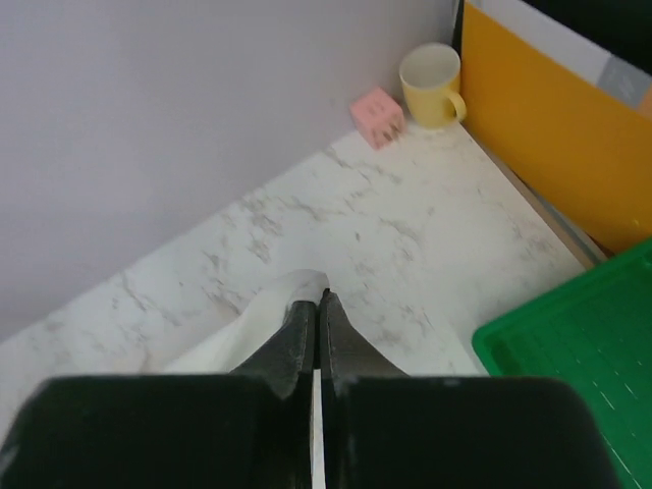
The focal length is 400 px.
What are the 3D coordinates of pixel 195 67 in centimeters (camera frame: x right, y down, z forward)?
(-15.3, -21.1, 46.8)

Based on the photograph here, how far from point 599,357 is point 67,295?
32.08 inches

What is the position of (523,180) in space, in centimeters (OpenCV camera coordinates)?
(28.4, -9.2, 56.5)

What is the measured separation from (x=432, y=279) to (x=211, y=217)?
38.8cm

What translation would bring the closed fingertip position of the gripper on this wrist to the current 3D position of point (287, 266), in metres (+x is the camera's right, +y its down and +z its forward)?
(-0.053, 0.011, 0.463)

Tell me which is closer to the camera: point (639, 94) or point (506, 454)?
point (506, 454)

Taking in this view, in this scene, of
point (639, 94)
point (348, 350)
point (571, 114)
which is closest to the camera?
point (348, 350)

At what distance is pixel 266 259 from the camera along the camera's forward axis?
62.8 centimetres

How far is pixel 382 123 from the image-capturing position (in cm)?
59.4

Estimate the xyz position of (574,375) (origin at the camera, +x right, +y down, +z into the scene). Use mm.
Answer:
(283, 147, 446)

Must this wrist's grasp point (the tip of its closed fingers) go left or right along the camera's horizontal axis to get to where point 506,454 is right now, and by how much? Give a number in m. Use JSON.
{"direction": "right", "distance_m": 0.016}

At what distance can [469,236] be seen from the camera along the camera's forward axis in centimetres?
54.3

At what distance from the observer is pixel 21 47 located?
380mm

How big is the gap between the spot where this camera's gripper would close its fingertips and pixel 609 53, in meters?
0.371

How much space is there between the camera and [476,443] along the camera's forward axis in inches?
1.19

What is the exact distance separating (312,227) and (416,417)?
1.948 feet

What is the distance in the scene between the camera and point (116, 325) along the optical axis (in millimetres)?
670

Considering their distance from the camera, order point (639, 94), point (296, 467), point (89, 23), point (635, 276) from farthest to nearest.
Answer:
point (635, 276)
point (89, 23)
point (639, 94)
point (296, 467)

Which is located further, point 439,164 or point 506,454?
point 439,164

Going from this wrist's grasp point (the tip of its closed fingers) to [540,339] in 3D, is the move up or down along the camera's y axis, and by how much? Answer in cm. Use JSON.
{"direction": "down", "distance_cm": 9.1}

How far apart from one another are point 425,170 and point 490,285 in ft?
0.649

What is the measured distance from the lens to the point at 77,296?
2.360 feet

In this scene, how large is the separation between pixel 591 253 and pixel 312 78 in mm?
434

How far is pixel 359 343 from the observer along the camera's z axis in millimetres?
95

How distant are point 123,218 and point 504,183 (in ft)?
1.867

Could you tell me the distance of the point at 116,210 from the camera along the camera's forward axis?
0.595 m

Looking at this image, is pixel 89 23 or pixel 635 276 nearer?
pixel 89 23
